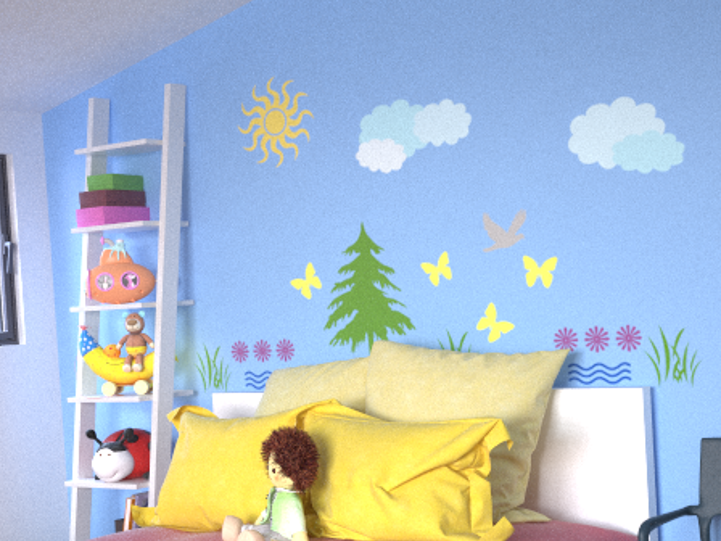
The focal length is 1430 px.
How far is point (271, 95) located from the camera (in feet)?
15.3

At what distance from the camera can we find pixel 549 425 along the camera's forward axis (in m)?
4.01

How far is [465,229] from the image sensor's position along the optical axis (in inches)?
168

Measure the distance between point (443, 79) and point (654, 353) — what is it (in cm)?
104

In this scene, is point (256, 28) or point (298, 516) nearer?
point (298, 516)

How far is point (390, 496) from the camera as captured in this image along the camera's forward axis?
3536 mm

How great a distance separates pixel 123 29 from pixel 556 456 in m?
1.97

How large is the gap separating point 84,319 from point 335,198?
1.03m

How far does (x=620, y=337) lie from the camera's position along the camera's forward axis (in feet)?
13.0

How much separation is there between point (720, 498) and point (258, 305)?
1702 millimetres

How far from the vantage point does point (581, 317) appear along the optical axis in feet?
13.3

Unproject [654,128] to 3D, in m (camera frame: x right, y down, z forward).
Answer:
(0.80, -0.38, 3.91)

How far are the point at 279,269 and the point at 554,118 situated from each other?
43.1 inches

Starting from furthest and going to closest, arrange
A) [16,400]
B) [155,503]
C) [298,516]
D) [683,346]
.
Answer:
[16,400]
[155,503]
[683,346]
[298,516]

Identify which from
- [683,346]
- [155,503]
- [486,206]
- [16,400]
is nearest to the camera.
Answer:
[683,346]

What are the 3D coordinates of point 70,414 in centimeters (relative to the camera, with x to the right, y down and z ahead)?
(-108, 54, 526)

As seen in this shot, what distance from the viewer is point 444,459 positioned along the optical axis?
354 centimetres

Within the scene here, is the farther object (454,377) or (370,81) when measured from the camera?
(370,81)

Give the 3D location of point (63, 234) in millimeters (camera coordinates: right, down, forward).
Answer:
(-1093, -132, 5253)

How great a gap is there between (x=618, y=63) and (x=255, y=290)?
145 cm

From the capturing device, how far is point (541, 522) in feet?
12.5

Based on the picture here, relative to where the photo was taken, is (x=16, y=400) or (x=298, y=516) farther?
(x=16, y=400)

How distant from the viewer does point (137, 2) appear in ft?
14.7
